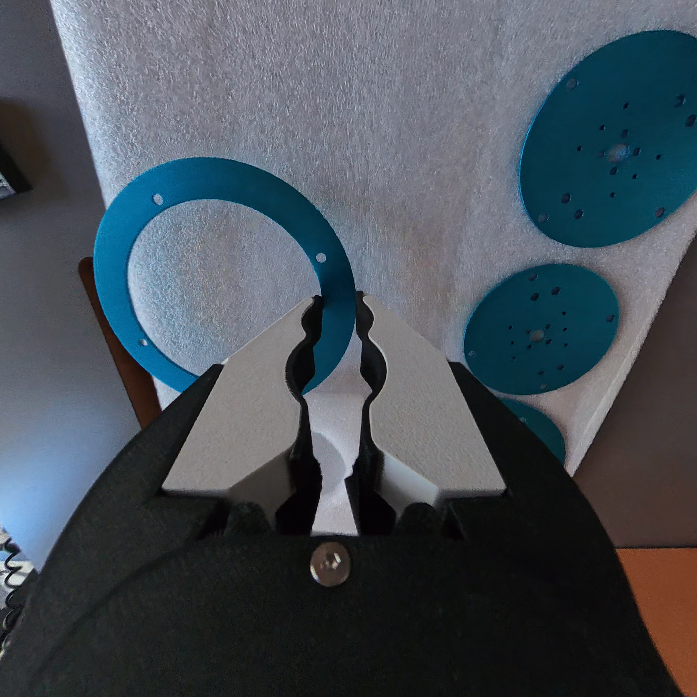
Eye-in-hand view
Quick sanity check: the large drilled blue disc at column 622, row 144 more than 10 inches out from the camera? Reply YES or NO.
NO
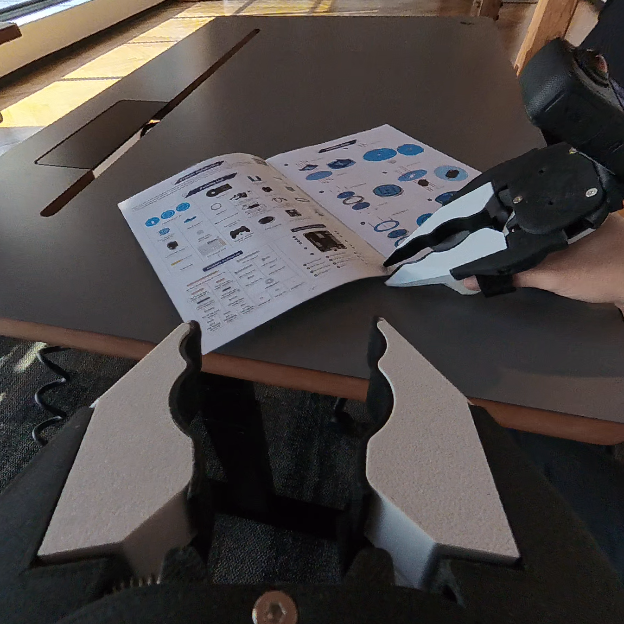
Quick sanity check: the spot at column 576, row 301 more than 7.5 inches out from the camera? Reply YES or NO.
YES
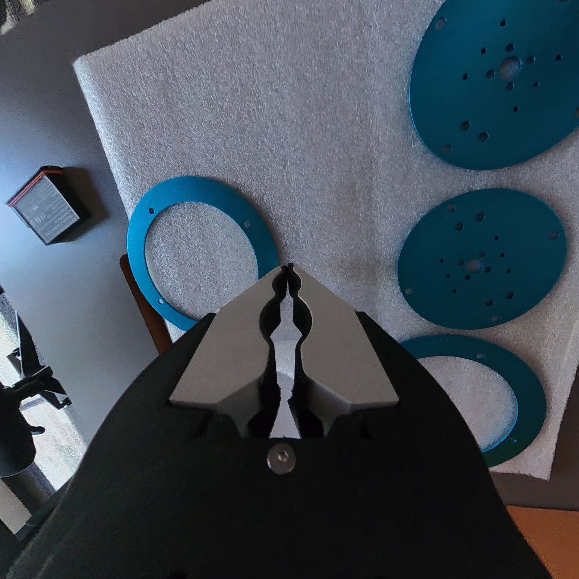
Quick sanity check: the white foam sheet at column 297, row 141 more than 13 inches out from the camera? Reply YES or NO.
NO
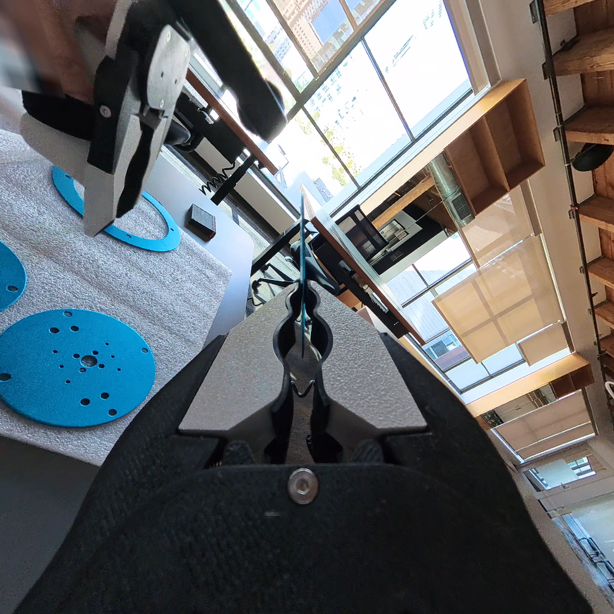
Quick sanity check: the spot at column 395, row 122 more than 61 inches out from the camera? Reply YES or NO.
YES
